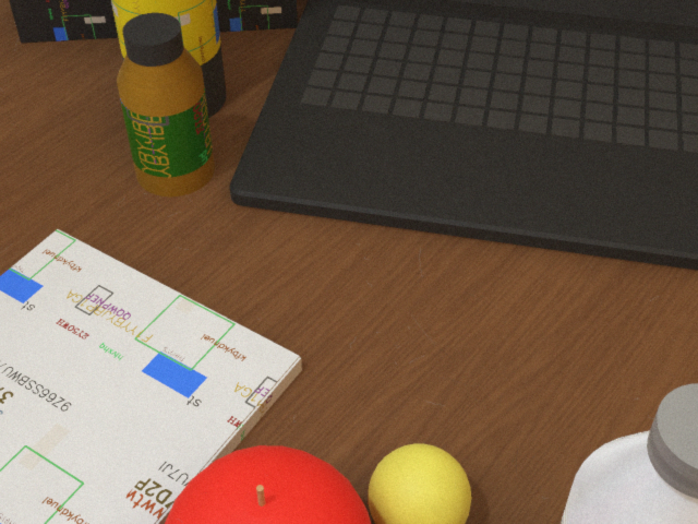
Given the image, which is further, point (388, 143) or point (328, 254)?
point (388, 143)

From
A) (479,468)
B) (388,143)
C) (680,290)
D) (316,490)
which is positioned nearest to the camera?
(316,490)

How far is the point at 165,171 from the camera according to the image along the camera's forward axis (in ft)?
1.84

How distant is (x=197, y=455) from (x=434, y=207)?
19.4 cm

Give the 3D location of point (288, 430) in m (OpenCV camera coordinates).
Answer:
(-0.028, 0.078, 0.466)

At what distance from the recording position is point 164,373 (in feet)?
1.56

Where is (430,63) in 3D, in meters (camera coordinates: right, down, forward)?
(0.052, -0.127, 0.643)

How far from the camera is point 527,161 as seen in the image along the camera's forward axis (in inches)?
22.76

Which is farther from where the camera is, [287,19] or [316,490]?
[287,19]

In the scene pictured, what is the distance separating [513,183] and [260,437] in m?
0.21

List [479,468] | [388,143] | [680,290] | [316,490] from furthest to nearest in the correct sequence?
[388,143], [680,290], [479,468], [316,490]

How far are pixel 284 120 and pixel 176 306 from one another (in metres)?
0.15

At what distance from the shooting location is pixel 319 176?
1.868 ft

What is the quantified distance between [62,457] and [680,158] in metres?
0.37

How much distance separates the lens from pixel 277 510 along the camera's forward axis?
0.35m

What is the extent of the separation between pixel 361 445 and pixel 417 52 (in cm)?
29.3

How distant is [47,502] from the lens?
428 millimetres

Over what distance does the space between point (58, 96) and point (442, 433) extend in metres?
0.34

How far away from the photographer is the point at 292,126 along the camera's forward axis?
601mm

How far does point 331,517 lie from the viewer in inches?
14.09

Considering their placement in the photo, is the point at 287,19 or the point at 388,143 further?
the point at 287,19

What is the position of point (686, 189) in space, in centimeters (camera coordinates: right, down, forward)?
(18.8, -4.0, 56.1)

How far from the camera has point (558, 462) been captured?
0.45m
